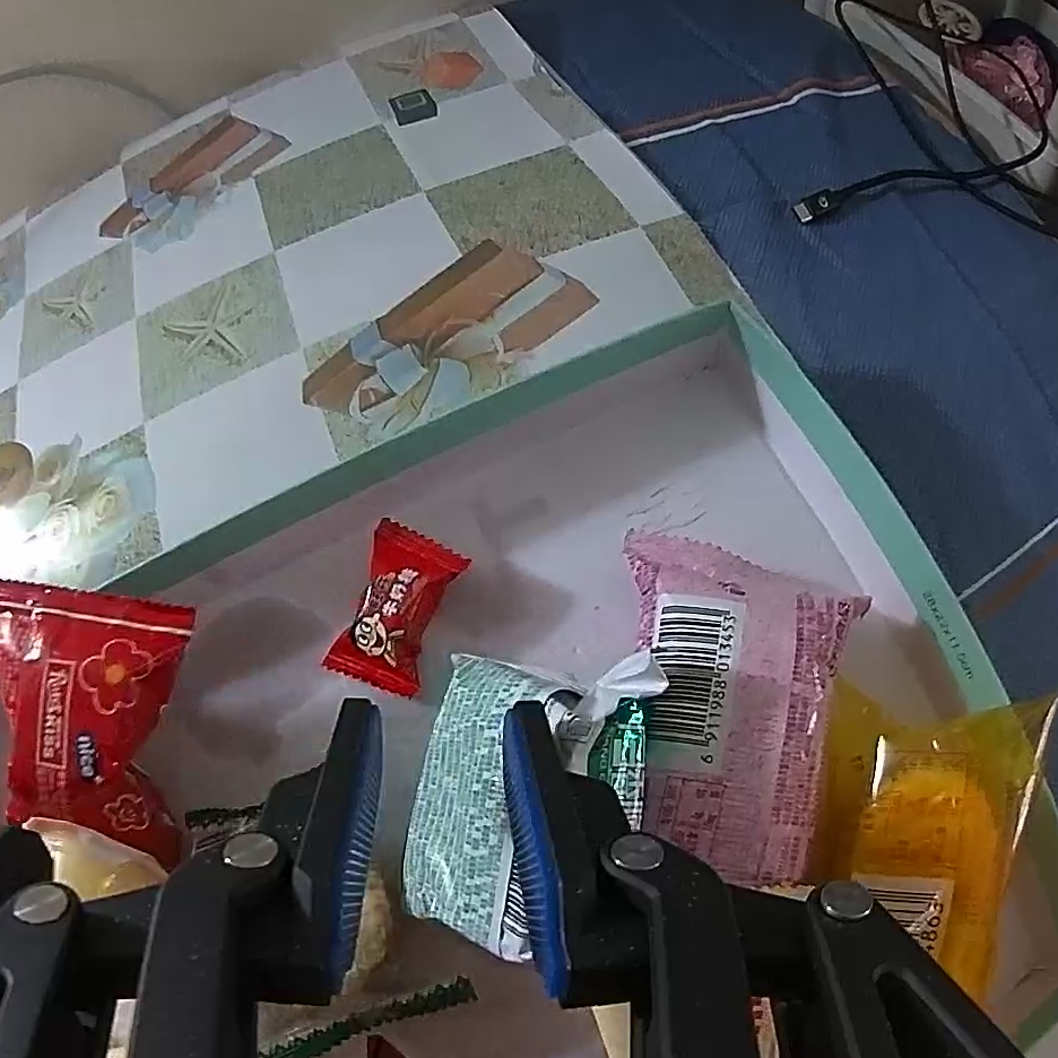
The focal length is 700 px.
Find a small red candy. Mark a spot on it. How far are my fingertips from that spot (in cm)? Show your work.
Where the fingertips would meet: at (439, 727), depth ≈ 12.9 cm
Small red candy: at (412, 569), depth ≈ 18.3 cm
Ahead = object depth - fingertip depth = 18.3 - 12.9 = 5.4 cm
Right of the fingertips ≈ -0.7 cm
Down from the fingertips ≈ -2.8 cm
Total distance = sqrt(ahead^2 + right^2 + down^2) = sqrt(5.4^2 + (-0.7)^2 + (-2.8)^2) = 6.1 cm
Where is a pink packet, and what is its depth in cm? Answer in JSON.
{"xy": [745, 640], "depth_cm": 13.9}
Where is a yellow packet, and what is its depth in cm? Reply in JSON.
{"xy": [920, 814], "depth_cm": 11.2}
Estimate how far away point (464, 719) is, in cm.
14.9
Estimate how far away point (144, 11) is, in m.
0.268
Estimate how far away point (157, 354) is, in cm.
25.6
